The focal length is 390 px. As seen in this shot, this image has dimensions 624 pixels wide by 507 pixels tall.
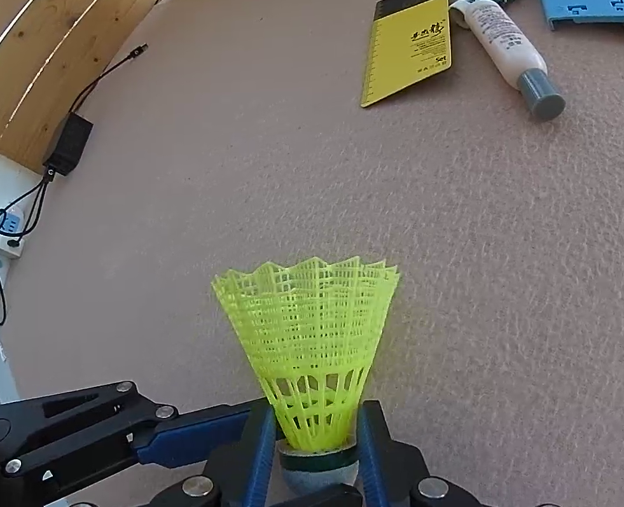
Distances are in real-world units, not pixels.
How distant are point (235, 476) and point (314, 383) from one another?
4.1 centimetres

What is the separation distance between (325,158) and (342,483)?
0.465 ft

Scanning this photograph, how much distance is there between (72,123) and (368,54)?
1.222ft

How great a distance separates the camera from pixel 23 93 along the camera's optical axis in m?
0.428

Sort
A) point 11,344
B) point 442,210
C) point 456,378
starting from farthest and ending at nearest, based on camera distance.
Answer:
point 11,344
point 442,210
point 456,378

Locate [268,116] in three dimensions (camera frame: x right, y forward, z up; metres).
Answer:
(-0.025, 0.223, 0.082)

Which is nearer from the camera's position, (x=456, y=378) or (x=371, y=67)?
(x=456, y=378)

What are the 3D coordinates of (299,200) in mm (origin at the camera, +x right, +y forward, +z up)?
(-6, 184, 25)

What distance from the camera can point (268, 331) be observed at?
4.76 inches

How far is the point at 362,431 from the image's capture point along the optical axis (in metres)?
0.098

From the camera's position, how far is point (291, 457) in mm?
108

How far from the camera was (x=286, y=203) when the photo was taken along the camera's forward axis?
0.188 meters

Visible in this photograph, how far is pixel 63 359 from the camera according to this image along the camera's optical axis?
266 mm

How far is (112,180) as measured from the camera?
12.37 inches

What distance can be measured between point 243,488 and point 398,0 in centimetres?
25.5

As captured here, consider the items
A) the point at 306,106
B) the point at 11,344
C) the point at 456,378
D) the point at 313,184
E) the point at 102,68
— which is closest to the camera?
the point at 456,378

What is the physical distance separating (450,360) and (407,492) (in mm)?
60

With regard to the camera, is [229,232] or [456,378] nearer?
[456,378]

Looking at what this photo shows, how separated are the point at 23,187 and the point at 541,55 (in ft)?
2.058

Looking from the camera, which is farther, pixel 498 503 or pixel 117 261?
pixel 117 261

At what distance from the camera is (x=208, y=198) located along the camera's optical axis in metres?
0.223

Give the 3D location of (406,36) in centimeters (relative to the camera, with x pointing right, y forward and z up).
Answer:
(4.9, 18.2, 11.7)

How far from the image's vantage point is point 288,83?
226mm
